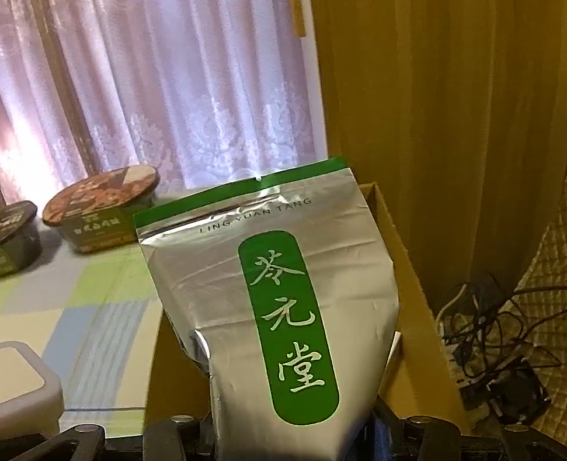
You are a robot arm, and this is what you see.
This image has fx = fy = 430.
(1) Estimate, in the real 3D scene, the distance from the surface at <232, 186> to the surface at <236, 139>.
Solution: I get 154.9 cm.
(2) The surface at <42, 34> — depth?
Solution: Looks like 129.6 cm.
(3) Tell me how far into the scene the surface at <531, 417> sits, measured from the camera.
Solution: It's 64.2 cm away.
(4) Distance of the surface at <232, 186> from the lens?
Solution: It's roughly 14.4 cm from the lens.
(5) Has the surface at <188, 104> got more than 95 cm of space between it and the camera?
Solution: Yes
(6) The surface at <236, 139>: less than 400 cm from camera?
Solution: Yes
